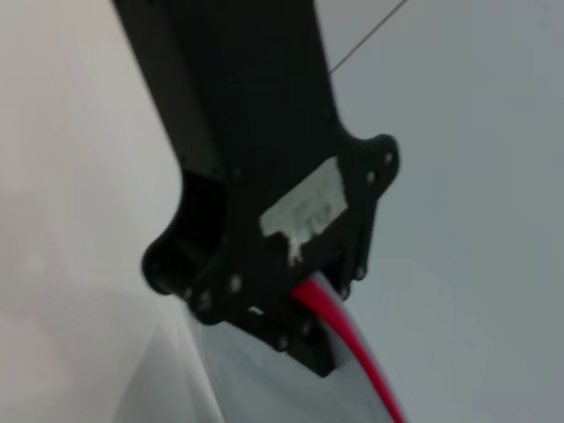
Point column 520, row 298 is how far from the camera?
Roughly 38.4 centimeters.

Point column 110, row 327 and point column 53, row 90: distance?
About 16.9 centimeters, straight-line.

What's the camera's distance to point column 323, row 181?
That's 18.7 centimeters.

So is point column 425, row 258 further from the camera than 72 centimeters, would you say?
no

Is it the case that point column 440, row 147 lies farther from the camera than point column 110, row 327?
yes

how far away is point column 53, row 90 from the camera in this shot
40.9 centimeters from the camera.

How far off is point column 538, row 30 from whoever took this picture?
About 43.3 centimeters.

